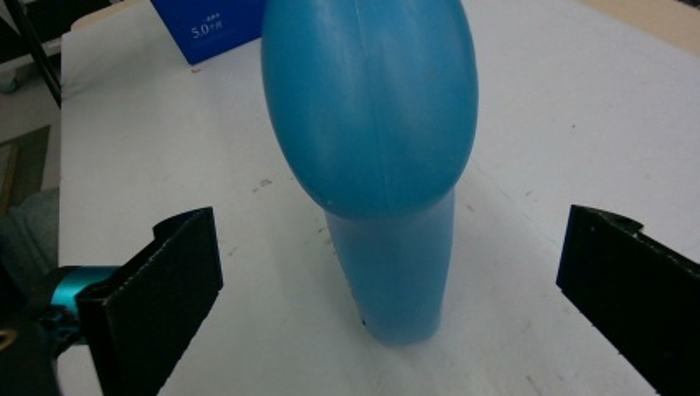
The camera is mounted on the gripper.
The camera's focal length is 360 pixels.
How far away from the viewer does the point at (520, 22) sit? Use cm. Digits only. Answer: 33.9
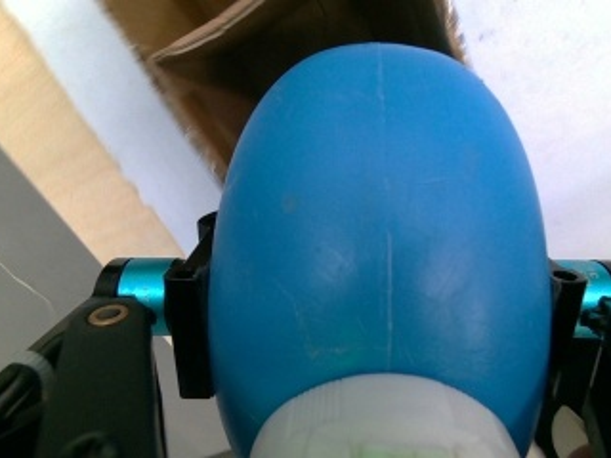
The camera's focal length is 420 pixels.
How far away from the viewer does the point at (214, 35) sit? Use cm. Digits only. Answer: 14.3
